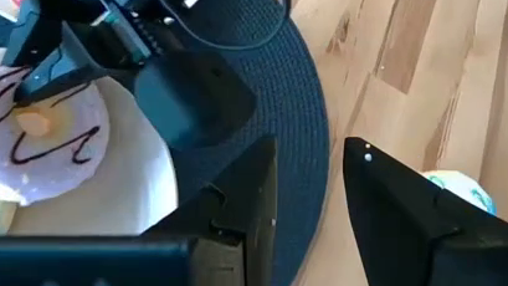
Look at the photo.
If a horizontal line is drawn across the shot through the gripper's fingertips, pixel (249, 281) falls below it.
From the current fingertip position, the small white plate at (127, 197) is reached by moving 10.7 cm left, 9.5 cm down and 11.6 cm forward.
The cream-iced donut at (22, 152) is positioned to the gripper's left.
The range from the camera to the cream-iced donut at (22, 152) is 20.8 cm.
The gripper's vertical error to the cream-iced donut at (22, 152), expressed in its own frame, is 4.7 cm down.
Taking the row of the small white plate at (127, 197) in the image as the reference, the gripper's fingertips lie above it.
